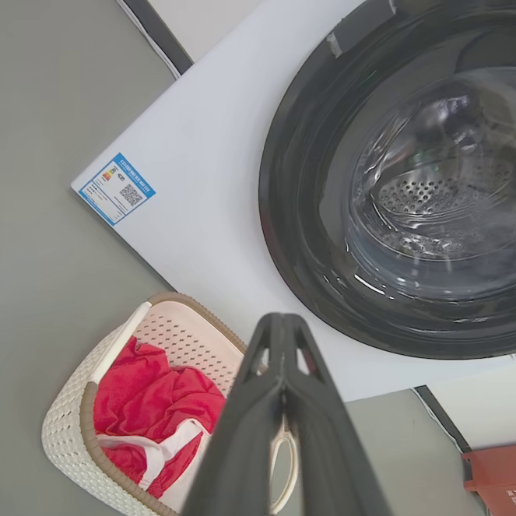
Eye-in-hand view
Q: Compared with the basket at pixel (173, 324), is the white washing machine at pixel (422, 170) on the right or the left in the picture?
A: Right.
Q: In the photo, is the blue-edged label right or left of the white washing machine at pixel (422, 170)?
A: Left.
Q: Ignoring horizontal offset, is the basket at pixel (173, 324) down or up from the white washing machine at pixel (422, 170) in the frame?
A: Down.
Q: Judging by the image, which way, down or up, should the basket at pixel (173, 324) go to reach the blue-edged label?
A: Up.
Q: With fingers that open to 50 mm, is the blue-edged label too wide for the gripper to close around it? True or false?
A: True.
